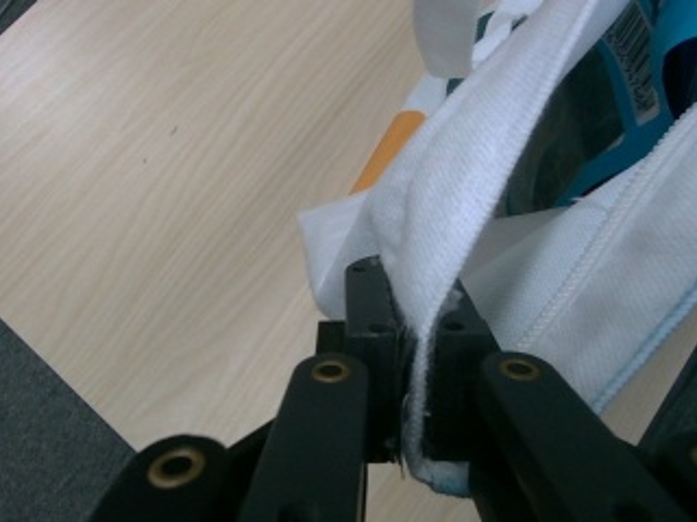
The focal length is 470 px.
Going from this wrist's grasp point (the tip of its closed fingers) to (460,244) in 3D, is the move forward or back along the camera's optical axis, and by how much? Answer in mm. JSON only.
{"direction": "back", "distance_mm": 28}

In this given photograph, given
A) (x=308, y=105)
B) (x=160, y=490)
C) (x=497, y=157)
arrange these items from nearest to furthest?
(x=160, y=490) → (x=497, y=157) → (x=308, y=105)

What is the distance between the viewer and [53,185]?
37.5 centimetres

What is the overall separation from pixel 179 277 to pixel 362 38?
24.0 centimetres

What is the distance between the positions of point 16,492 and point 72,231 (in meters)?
0.833

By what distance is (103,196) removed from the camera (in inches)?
14.49

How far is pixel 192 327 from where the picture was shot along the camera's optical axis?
0.332 m

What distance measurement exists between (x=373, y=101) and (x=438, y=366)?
1.050ft

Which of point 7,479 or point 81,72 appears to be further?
point 7,479

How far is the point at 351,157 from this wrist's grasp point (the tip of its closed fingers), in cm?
25.8

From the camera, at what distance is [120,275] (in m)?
0.348

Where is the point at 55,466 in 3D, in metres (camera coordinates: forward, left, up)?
(0.912, 0.562, -0.396)

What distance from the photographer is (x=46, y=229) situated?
1.195 ft

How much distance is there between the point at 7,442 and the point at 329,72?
0.995 metres

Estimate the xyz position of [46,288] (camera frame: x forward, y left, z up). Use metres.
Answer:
(0.350, 0.221, -0.020)

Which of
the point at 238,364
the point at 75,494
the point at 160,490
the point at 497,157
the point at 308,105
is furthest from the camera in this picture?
the point at 75,494

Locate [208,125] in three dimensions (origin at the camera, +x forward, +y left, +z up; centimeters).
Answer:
(37.7, 11.1, 10.8)

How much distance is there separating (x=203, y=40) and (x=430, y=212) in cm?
38.4

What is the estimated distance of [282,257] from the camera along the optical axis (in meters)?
0.340

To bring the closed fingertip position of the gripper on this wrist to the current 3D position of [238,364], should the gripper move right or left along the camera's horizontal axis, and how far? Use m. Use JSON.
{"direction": "left", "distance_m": 0.086}

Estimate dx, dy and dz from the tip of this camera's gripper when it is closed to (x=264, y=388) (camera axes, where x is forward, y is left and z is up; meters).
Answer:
(0.202, 0.067, -0.077)

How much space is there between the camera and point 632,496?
0.165 ft

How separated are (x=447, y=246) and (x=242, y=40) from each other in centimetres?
37.6

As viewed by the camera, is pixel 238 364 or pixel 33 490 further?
pixel 33 490

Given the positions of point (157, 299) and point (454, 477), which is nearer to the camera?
point (454, 477)

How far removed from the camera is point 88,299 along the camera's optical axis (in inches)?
13.57

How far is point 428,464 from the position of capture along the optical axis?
87mm
